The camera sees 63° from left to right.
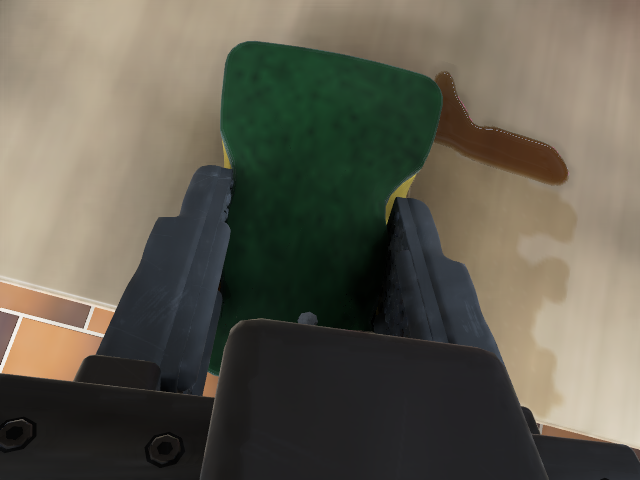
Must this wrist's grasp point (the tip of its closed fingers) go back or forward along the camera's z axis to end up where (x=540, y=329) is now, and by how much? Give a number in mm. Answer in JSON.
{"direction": "forward", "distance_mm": 22}

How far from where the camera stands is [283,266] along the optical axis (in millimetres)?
138

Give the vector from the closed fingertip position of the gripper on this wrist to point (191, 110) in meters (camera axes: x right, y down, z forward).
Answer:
(-0.040, -0.038, 0.018)

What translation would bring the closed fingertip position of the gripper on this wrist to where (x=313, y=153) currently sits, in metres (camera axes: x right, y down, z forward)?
(0.002, -0.019, -0.013)

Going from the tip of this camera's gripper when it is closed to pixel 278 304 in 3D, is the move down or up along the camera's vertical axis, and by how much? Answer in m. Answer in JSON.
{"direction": "down", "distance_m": 0.023}

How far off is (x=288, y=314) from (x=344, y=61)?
7.5cm

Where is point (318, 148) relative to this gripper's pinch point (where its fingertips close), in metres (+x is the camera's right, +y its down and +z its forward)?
(0.003, -0.020, -0.012)

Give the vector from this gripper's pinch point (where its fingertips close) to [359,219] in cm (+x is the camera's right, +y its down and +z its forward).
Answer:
(1.5, 0.0, -1.4)

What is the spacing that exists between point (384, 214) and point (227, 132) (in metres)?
0.05

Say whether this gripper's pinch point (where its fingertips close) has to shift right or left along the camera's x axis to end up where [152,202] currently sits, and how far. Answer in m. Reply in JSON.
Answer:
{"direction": "left", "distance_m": 0.050}

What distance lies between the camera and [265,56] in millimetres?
150

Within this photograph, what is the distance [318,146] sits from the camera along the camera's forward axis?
5.76 inches

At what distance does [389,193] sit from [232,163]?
0.05 m

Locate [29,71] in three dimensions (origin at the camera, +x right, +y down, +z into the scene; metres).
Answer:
(-0.095, -0.055, 0.170)

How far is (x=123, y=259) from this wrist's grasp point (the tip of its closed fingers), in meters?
0.06

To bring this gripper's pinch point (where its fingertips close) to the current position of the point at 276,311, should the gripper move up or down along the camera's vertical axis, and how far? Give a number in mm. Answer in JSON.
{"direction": "down", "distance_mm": 24}

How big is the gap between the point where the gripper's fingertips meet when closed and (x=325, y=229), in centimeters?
1.7

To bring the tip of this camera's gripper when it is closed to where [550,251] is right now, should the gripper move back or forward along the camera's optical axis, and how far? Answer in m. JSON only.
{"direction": "forward", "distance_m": 0.028}

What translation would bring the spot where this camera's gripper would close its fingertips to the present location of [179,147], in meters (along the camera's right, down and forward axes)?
(-0.043, -0.025, 0.015)

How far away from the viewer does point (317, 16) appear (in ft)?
0.62
